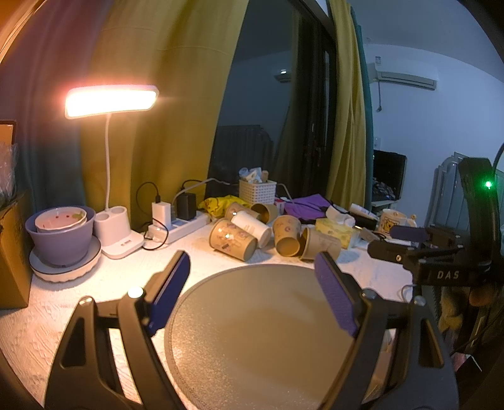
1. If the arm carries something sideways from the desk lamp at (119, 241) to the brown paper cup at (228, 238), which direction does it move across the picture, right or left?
Right.
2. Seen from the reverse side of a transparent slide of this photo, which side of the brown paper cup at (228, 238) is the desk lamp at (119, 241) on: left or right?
Right.
